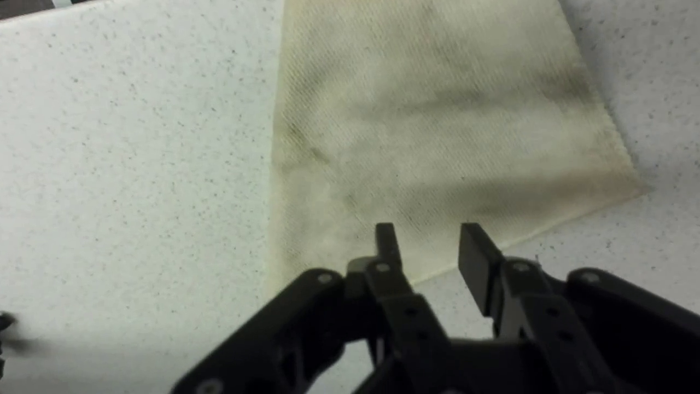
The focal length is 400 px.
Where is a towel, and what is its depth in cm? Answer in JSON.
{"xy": [445, 129], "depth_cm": 22.1}
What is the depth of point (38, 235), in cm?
31.5
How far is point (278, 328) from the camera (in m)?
0.098
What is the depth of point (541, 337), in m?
0.089
